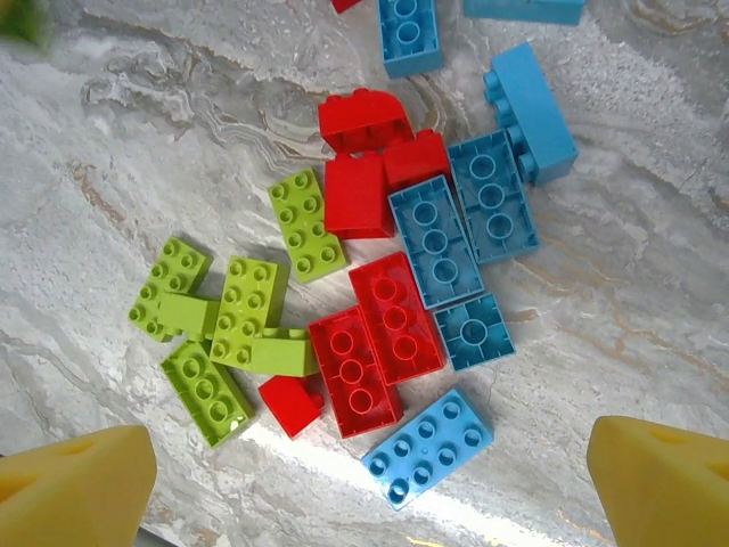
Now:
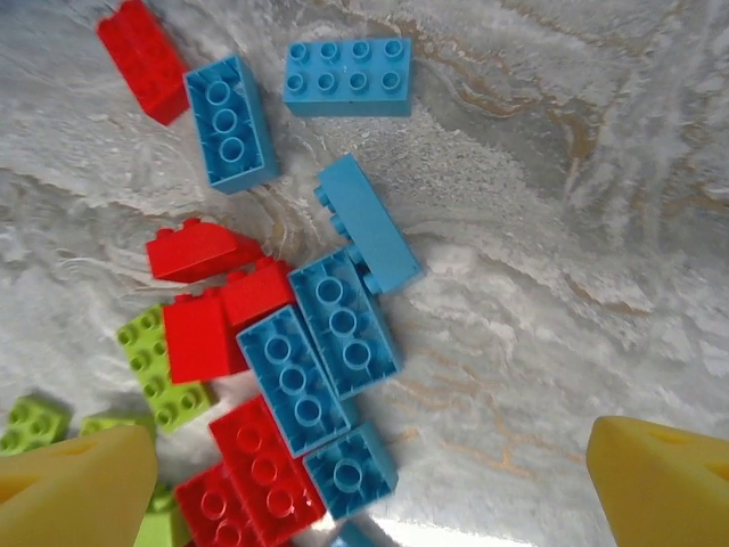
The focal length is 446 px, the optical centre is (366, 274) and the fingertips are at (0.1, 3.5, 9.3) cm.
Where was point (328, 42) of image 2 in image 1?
out of view
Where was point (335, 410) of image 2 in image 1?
[470, 273]
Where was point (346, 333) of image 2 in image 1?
[493, 206]
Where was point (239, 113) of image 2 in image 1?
[419, 1]
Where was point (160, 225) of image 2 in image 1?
[321, 99]
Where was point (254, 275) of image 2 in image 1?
[416, 142]
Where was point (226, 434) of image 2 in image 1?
[363, 283]
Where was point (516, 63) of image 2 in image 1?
out of view
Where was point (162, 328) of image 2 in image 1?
[313, 187]
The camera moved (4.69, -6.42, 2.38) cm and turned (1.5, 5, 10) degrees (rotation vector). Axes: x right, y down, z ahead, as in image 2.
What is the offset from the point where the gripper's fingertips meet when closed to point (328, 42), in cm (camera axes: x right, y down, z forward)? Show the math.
In image 1: out of view, so can't triangulate
Estimated depth ≈ 21.7 cm
Right of the camera = (x - centre x) × depth / focal length = (328 - 366) × 21.7 / 446 = -1.8 cm
Down from the camera = (y - centre y) × depth / focal length = (42 - 274) × 21.7 / 446 = -11.3 cm
From the fingertips = (right, down, depth) - fingertips = (-1.8, -11.3, 21.7) - (0.1, 3.5, 9.3) = (-1.9, -14.8, 12.4) cm
Would closing now pinch that exact spot? no
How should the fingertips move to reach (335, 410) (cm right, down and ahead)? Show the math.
In image 1: (470, 273)
Lens distortion: small
Without the rotation = (470, 273) rotated by (-1.5, -5, -10) degrees = (429, 270)
Shift in y = 270 - 410 = -140 px
Pixels from centre = 270 - 274 = -4 px
Depth = (focal length × move down - pixels from centre × move ahead) / shift = (446 × (-6.42) - (-4) × 2.38) / (-140) = (-2863.32 - (-9.52)) / (-140) = -2853.8 / (-140) = 20.4 cm
Right of the camera = (x - centre x) × depth / focal length = (335 - 366) × 20.4 / 446 = -1.4 cm
Down from the camera = (y - centre y) × depth / focal length = (410 - 274) × 20.4 / 446 = 6.2 cm
From the fingertips = (right, down, depth) - fingertips = (-1.4, 6.2, 20.4) - (0.1, 3.5, 9.3) = (-1.5, 2.7, 11.1) cm
Would closing now pinch that exact spot? no
